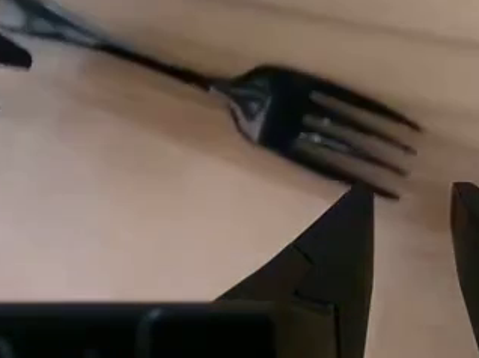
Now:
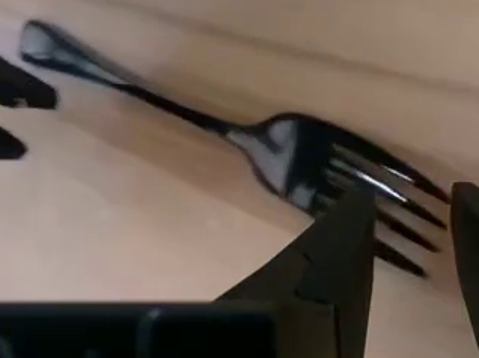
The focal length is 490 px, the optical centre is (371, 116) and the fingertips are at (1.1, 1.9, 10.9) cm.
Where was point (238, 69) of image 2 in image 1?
[218, 26]
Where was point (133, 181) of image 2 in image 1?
[110, 139]
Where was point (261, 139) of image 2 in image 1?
[241, 91]
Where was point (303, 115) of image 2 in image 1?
[281, 67]
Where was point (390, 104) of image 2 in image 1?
[366, 53]
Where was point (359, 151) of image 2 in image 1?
[336, 98]
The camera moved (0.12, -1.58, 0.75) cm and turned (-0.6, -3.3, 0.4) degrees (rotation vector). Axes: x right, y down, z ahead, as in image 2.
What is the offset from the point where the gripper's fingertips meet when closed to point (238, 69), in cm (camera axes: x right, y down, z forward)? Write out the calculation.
In image 1: (218, 26)
Lens distortion: small
Without the rotation = (218, 26) rotated by (0.6, 3.3, -0.4) degrees = (248, 23)
Parallax in y = 23 - 69 = -46 px
Pixels from centre = 23 - 116 = -93 px
Depth = (focal length · move down - pixels from centre · move ahead) / parallax = (490 · (-1.58) - (-93) · 0.75) / (-46) = (-774.2 - (-69.75)) / (-46) = -704.45 / (-46) = 15.3 cm
Right of the camera = (x - centre x) · depth / focal length = (238 - 371) · 15.3 / 490 = -4.2 cm
Down from the camera = (y - centre y) · depth / focal length = (69 - 116) · 15.3 / 490 = -1.5 cm
From the fingertips = (right, down, depth) - fingertips = (-4.2, -1.5, 15.3) - (1.1, 1.9, 10.9) = (-5.3, -3.4, 4.4) cm
Is that point where the fingertips would close? no
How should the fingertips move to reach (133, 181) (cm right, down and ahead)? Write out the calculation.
In image 1: (110, 139)
Lens distortion: small
Without the rotation = (110, 139) rotated by (0.6, 3.3, -0.4) degrees = (145, 135)
Parallax in y = 135 - 181 = -46 px
Pixels from centre = 135 - 116 = 19 px
Depth = (focal length · move down - pixels from centre · move ahead) / parallax = (490 · (-1.58) - 19 · 0.75) / (-46) = (-774.2 - 14.25) / (-46) = -788.45 / (-46) = 17.1 cm
Right of the camera = (x - centre x) · depth / focal length = (133 - 371) · 17.1 / 490 = -8.3 cm
Down from the camera = (y - centre y) · depth / focal length = (181 - 116) · 17.1 / 490 = 2.3 cm
From the fingertips = (right, down, depth) - fingertips = (-8.3, 2.3, 17.1) - (1.1, 1.9, 10.9) = (-9.4, 0.4, 6.2) cm
Is that point where the fingertips would close? no
